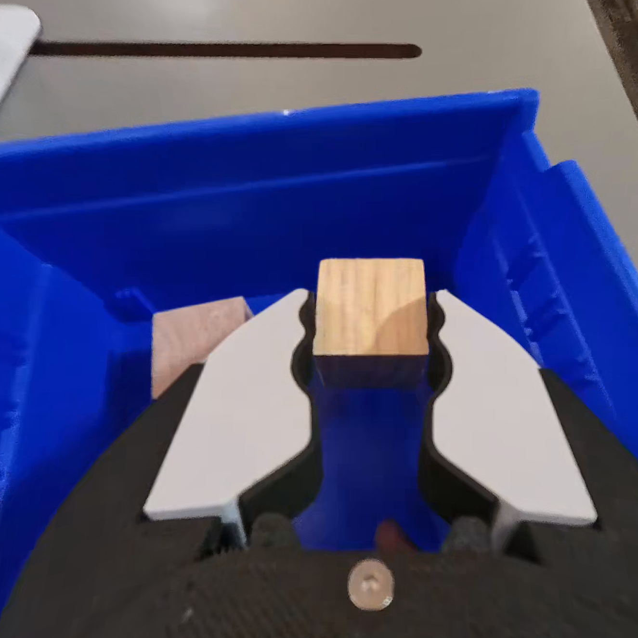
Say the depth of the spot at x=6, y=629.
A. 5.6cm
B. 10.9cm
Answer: A
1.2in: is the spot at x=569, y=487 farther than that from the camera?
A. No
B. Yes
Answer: B
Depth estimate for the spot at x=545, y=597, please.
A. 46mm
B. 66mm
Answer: A
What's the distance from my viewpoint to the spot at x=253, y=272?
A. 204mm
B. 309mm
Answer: A
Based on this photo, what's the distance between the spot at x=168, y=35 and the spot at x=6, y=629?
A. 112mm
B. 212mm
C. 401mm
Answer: C
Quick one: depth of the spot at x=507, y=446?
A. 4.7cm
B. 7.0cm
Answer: B
